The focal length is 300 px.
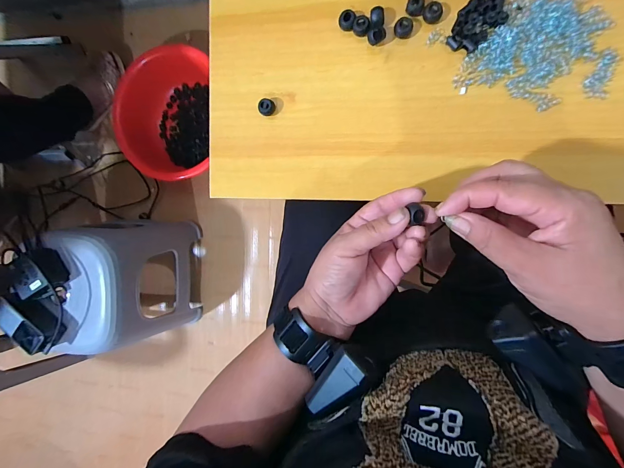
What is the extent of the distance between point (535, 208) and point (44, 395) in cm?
162.1

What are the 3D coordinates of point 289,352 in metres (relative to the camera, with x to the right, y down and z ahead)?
(-0.019, 0.100, 0.250)

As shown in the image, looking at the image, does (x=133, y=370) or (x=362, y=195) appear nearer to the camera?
(x=362, y=195)

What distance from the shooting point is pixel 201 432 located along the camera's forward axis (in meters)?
0.245

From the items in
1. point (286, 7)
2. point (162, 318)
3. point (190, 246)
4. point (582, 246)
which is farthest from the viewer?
point (190, 246)

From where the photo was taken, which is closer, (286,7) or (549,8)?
(549,8)

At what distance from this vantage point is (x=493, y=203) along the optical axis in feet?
0.617

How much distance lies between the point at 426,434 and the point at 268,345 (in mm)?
138

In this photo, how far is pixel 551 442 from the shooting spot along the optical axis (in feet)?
0.609

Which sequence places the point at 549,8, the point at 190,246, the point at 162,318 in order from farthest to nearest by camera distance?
the point at 190,246
the point at 162,318
the point at 549,8

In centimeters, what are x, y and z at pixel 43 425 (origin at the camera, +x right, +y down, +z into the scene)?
(-103.1, 73.7, 113.6)

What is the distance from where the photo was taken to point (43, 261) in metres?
0.646

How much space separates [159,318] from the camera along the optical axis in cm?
74.8

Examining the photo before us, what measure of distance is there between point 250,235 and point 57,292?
17.92 inches

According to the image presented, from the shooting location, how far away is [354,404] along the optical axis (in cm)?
21.7

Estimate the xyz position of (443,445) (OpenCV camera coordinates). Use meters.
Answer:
(0.090, 0.145, 0.202)

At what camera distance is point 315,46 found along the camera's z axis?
0.313 m

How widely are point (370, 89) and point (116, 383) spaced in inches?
44.36

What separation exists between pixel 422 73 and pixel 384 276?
0.207m

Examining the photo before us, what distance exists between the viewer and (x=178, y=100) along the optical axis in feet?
2.966

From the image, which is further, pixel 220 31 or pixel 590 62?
pixel 220 31

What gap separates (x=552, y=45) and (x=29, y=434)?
1783mm

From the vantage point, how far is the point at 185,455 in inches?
9.13
